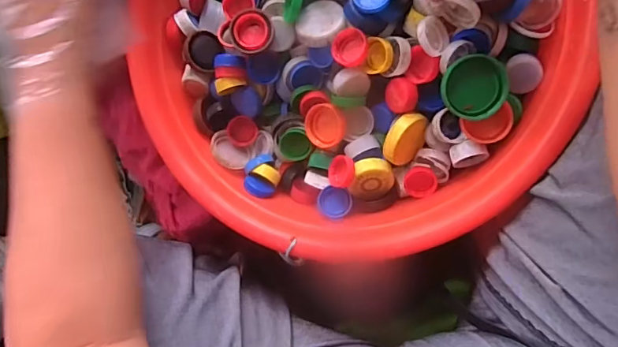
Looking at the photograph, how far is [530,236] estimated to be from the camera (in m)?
0.35

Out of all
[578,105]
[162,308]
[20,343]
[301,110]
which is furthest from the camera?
[301,110]

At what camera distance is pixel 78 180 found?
0.29 meters

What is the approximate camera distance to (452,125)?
400mm

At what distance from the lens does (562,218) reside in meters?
0.33

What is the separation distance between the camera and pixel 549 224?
1.107ft

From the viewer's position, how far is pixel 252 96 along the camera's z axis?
0.45 m

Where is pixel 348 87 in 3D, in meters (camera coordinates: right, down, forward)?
(0.034, -0.074, 0.398)

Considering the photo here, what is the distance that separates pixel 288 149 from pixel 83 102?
0.636ft

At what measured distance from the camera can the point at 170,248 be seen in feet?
1.48

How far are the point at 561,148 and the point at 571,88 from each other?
4.3 centimetres

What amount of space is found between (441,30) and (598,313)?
0.24m

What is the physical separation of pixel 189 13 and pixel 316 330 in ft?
1.10

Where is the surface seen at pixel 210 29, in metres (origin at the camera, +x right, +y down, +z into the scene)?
(-0.094, -0.138, 0.444)

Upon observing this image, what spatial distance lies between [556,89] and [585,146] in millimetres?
50

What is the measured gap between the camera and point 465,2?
1.119ft

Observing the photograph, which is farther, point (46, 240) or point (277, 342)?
point (277, 342)

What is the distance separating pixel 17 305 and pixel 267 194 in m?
0.23

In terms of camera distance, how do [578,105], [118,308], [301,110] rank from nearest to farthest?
[118,308], [578,105], [301,110]

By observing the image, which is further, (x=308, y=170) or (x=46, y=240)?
(x=308, y=170)

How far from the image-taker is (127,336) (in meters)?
0.30

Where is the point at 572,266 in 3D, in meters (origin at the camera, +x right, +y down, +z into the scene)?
(0.183, 0.064, 0.321)
